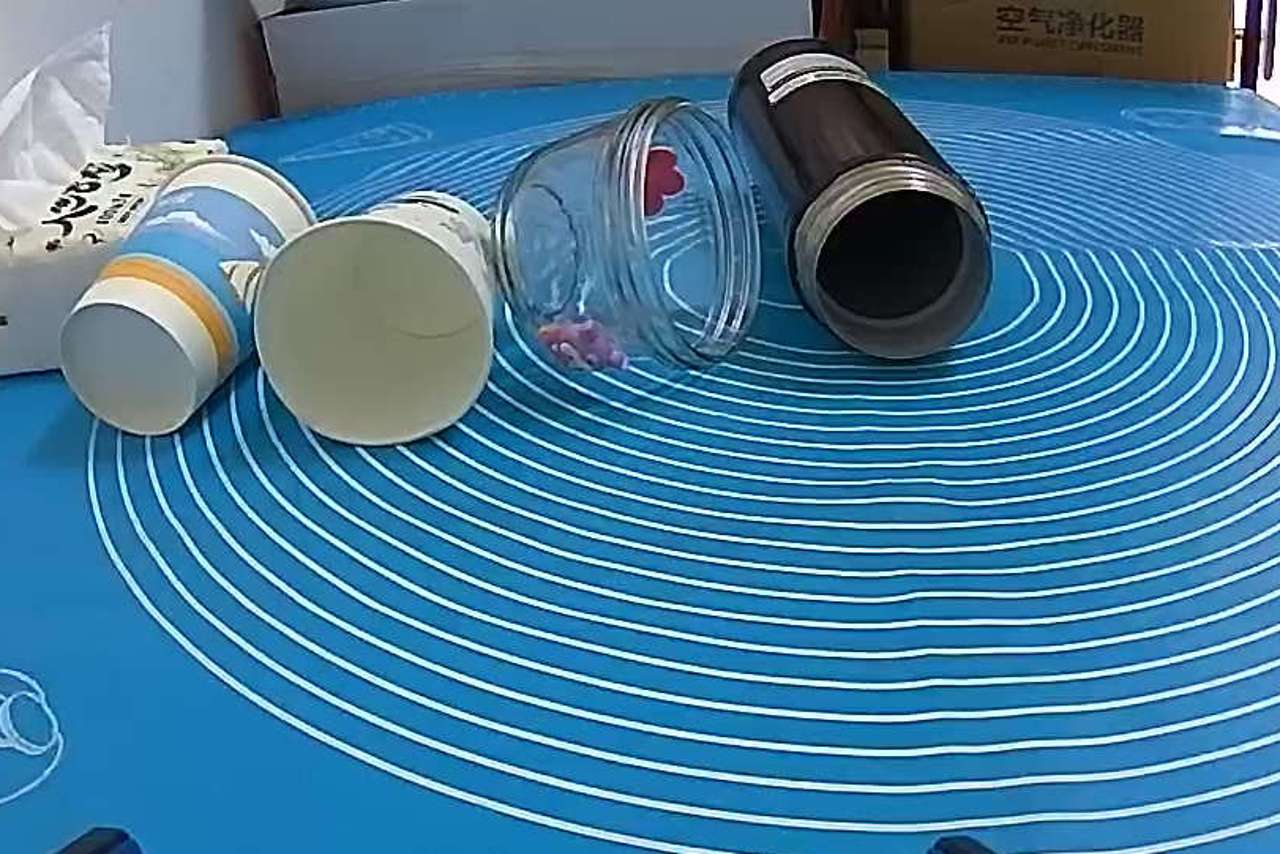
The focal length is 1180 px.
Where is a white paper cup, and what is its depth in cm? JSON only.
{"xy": [382, 316], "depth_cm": 31.8}
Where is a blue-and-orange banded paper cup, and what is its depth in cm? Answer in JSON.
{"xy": [177, 292], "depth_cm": 33.7}
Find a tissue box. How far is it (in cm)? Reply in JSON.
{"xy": [35, 245], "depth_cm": 38.5}
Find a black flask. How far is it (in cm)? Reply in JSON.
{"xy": [864, 198], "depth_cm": 31.2}
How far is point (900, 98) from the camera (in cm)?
60.8
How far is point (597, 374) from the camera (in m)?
0.359
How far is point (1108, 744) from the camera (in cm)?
21.0
